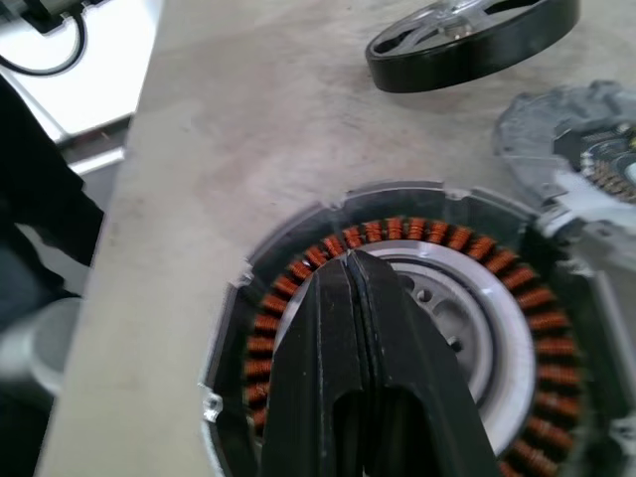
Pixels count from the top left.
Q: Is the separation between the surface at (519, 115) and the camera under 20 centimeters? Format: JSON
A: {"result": true}
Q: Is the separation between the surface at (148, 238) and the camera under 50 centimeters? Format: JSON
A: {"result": true}
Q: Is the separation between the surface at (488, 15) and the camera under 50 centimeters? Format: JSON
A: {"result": true}
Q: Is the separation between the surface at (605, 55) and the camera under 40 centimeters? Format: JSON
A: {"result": true}
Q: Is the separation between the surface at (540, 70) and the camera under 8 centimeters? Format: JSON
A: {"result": false}
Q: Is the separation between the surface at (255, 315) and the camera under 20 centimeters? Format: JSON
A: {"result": true}
